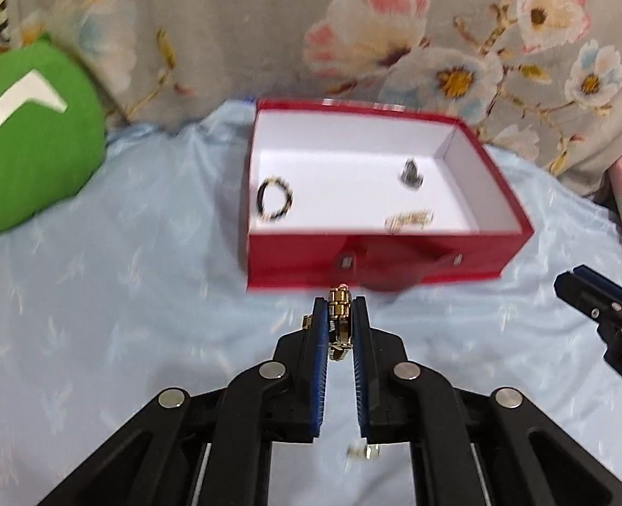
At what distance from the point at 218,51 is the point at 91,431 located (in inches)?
19.83

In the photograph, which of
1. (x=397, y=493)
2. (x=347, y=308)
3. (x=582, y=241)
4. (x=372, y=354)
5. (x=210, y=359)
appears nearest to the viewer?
(x=372, y=354)

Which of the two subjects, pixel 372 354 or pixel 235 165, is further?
pixel 235 165

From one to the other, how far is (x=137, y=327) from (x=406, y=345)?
0.887ft

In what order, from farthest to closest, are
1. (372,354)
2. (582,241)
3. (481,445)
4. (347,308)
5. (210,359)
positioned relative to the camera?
(582,241) > (210,359) > (347,308) > (372,354) > (481,445)

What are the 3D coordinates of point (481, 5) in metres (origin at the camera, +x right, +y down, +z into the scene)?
(0.248, -0.362, 0.338)

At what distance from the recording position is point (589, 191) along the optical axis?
0.582 m

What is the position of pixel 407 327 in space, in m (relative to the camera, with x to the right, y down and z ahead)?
(0.100, 0.080, 0.332)

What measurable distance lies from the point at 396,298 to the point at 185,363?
9.02 inches

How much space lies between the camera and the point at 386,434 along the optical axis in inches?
2.59

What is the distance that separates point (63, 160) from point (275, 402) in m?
0.498

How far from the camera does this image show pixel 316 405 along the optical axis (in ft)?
0.233

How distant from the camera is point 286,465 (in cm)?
22.7

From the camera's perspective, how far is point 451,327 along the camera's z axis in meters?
0.337

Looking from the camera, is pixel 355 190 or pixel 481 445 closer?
pixel 481 445

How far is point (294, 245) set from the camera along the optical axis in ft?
0.978

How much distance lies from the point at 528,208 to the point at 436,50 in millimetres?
312

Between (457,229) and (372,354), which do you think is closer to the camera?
(372,354)

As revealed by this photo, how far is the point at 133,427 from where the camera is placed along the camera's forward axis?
5.5cm

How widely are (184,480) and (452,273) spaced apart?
37.4 cm

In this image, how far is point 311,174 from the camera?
0.471 m

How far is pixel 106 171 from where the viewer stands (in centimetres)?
43.0

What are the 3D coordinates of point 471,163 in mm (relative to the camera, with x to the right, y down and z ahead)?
(244, -134, 448)
